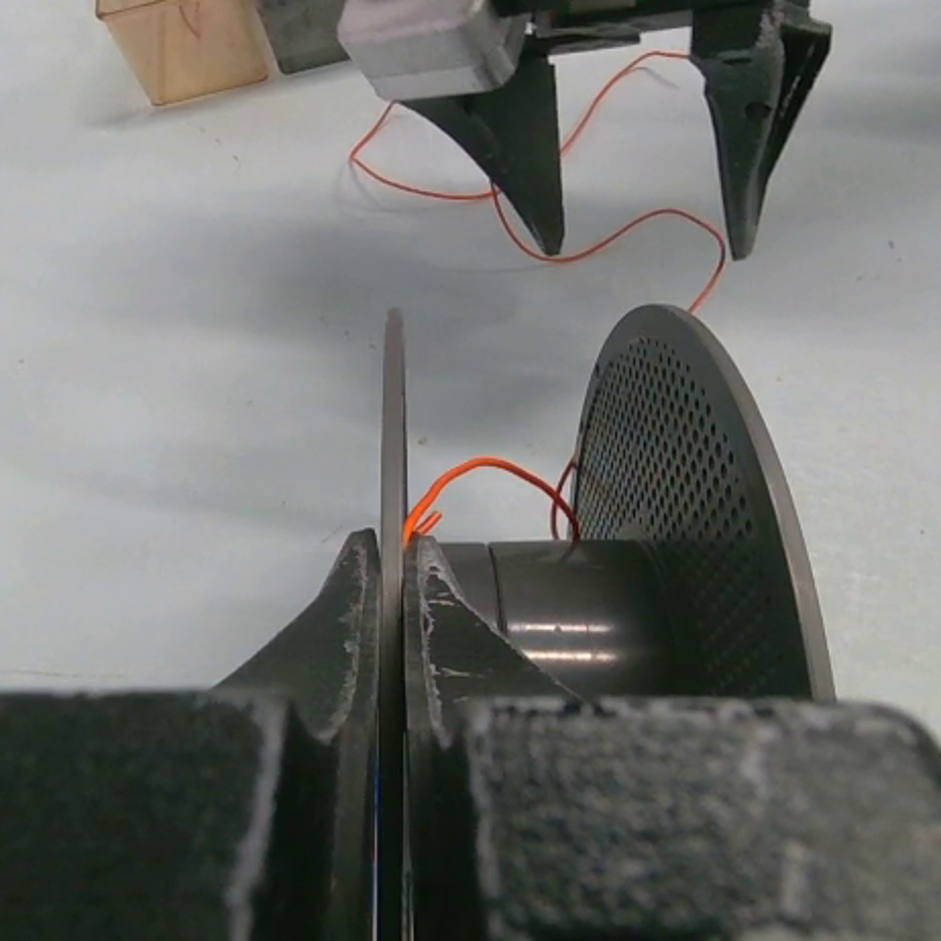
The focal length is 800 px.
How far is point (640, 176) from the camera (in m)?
0.405
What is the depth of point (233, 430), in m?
0.373
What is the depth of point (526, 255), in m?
0.394
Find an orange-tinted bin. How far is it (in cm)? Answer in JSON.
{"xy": [184, 25], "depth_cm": 43.5}
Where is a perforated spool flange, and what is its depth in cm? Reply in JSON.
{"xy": [677, 463], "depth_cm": 17.4}
